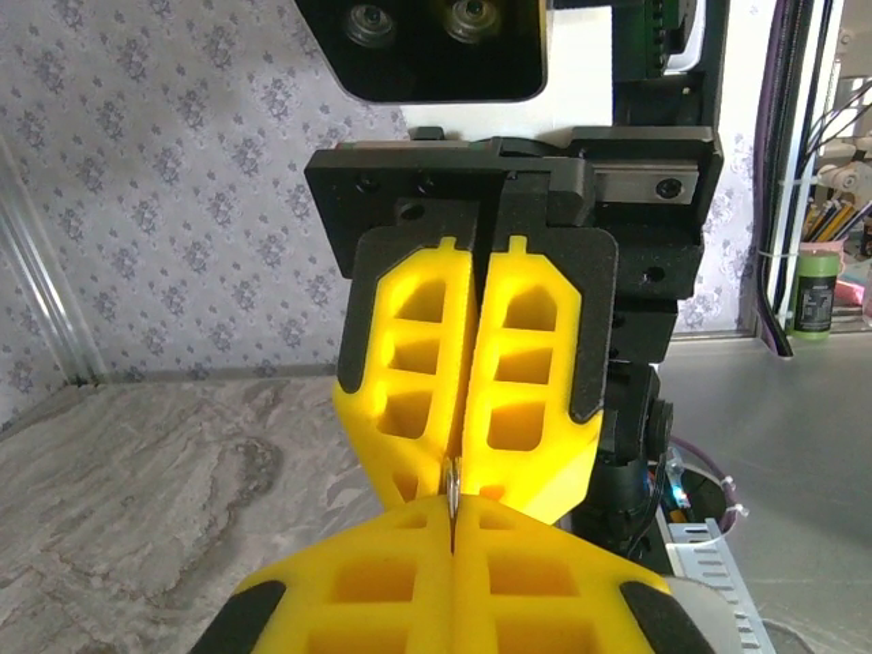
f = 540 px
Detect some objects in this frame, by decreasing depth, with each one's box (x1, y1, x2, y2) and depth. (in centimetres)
- green jar: [790, 249, 842, 341], 64.7 cm
- white perforated metal bracket: [666, 519, 777, 654], 42.1 cm

